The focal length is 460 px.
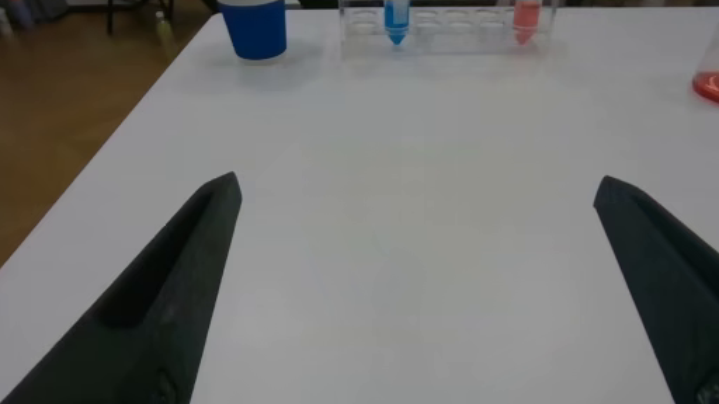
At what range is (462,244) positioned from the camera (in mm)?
301

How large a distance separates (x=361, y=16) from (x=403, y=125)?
235mm

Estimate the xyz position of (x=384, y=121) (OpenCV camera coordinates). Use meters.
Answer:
(0.023, -0.074, 0.419)

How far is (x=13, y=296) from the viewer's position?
11.29 inches

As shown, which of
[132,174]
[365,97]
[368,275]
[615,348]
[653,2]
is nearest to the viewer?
[615,348]

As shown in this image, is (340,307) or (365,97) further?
(365,97)

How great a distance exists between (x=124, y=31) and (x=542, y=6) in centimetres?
266.8

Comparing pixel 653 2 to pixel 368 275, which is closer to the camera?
pixel 368 275

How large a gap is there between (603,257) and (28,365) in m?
0.343

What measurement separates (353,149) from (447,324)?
183 millimetres

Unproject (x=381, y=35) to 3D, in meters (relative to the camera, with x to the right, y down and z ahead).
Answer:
(0.027, -0.203, 0.554)

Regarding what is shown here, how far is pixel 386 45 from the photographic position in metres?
0.540

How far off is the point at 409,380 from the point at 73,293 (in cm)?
21.2

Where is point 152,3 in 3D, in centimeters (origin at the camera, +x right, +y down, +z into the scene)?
(-128.8, -123.9, 289.4)

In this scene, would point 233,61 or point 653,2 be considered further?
point 653,2

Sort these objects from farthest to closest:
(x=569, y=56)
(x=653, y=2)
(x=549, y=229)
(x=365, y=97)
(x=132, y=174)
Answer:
(x=653, y=2) > (x=569, y=56) > (x=365, y=97) > (x=132, y=174) > (x=549, y=229)

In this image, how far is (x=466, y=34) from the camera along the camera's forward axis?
52.6 centimetres

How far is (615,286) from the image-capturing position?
26.8 cm

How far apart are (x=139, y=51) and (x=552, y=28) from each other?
2.357 metres

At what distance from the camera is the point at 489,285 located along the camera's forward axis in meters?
0.275

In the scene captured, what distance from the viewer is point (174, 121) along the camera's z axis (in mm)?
431

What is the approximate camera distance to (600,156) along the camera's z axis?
14.46 inches

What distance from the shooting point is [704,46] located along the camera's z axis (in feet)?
1.693
